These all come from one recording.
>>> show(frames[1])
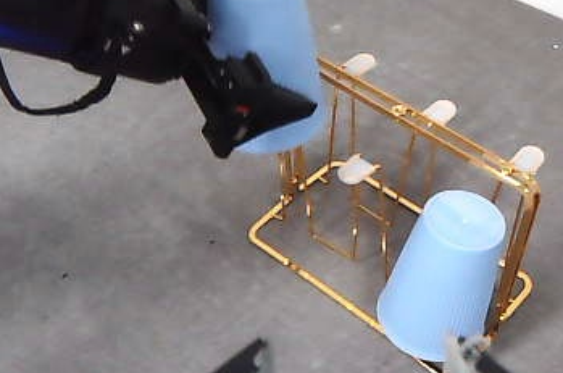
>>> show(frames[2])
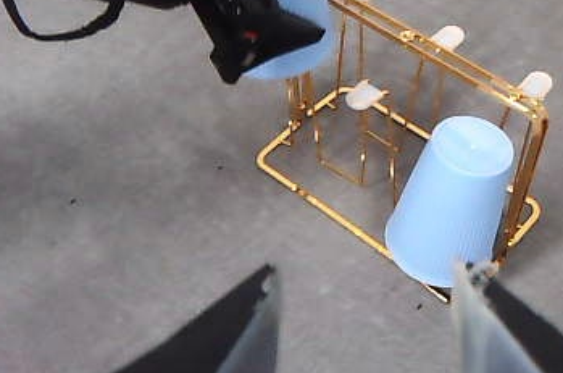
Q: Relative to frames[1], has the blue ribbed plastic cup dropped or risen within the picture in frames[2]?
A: risen
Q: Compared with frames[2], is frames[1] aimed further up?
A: yes
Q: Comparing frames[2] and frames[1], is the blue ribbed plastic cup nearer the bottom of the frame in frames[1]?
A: yes
